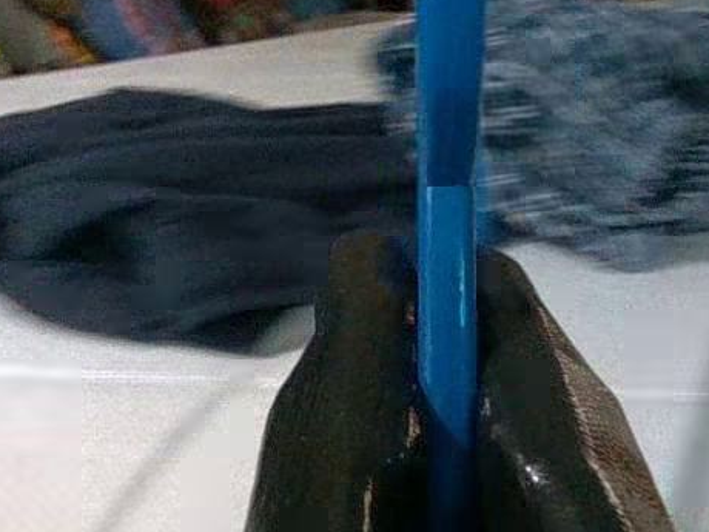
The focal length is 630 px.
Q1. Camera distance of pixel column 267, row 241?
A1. ~10.3 inches.

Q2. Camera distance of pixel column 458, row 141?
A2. ~2.7 inches.

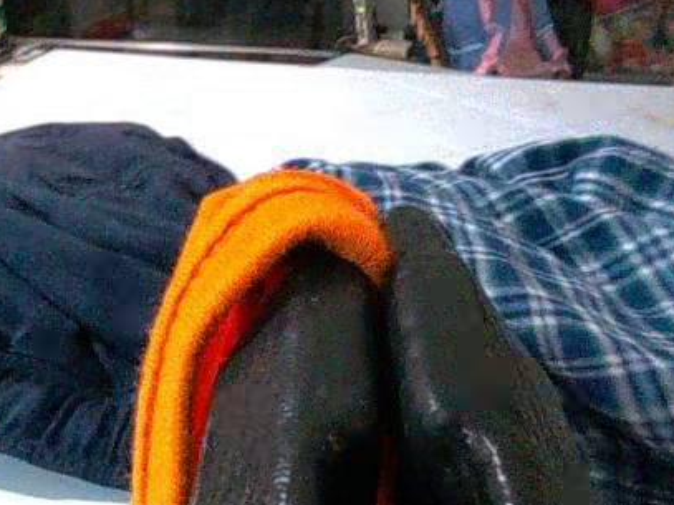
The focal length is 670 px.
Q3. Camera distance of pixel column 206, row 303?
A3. ~2.7 inches.

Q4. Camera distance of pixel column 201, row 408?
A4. ~2.7 inches.

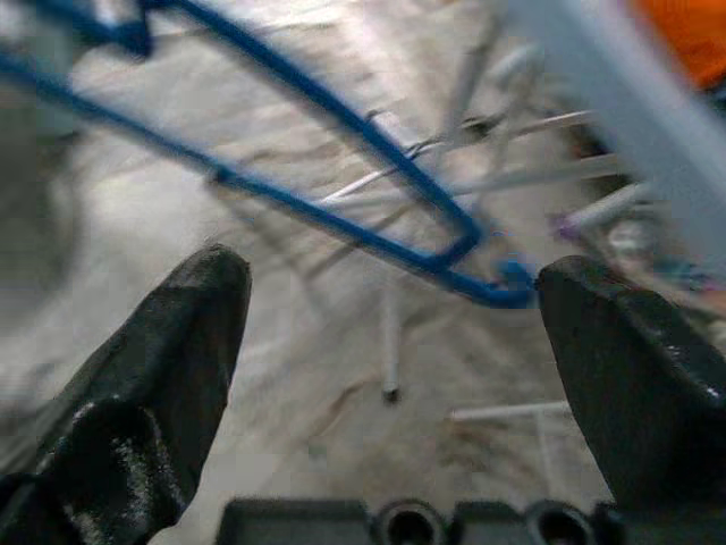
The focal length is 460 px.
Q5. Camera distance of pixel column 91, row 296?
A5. ~31.4 inches.

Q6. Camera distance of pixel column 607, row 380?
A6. ~3.0 inches.

